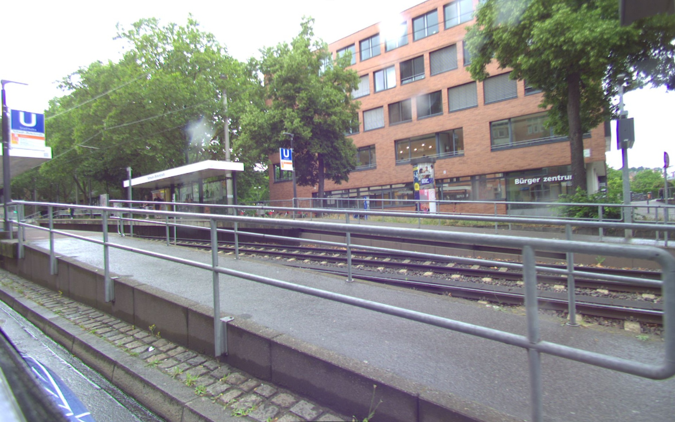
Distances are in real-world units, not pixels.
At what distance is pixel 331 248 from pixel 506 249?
6201mm

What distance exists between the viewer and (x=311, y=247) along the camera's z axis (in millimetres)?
14193

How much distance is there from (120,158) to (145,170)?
345 centimetres

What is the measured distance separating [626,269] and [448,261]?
3.92 m

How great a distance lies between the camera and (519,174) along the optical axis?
2515 cm

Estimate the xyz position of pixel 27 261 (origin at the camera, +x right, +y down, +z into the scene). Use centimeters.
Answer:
(-623, 102, 716)

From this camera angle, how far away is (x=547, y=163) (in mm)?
23801

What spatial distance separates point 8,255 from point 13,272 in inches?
20.0

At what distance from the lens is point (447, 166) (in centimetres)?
2808

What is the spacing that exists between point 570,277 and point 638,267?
180 centimetres

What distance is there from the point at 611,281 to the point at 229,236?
1588 centimetres

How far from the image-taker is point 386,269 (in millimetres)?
9054

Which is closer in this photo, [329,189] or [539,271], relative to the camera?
[539,271]

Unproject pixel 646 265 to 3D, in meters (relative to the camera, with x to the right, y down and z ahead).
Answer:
(7.13, 1.22, 7.96)

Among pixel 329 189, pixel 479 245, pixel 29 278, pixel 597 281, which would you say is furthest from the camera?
pixel 329 189

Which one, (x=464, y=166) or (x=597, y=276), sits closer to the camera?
(x=597, y=276)

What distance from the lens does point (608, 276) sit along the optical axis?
7451mm

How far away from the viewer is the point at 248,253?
41.8 feet

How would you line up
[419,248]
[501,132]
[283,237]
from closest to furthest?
[419,248] → [283,237] → [501,132]

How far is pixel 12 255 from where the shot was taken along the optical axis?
7.72 metres

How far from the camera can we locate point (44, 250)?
6.67m

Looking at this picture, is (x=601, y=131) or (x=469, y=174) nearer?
(x=601, y=131)

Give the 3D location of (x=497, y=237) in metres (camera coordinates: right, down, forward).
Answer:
(4.67, 0.78, 9.91)
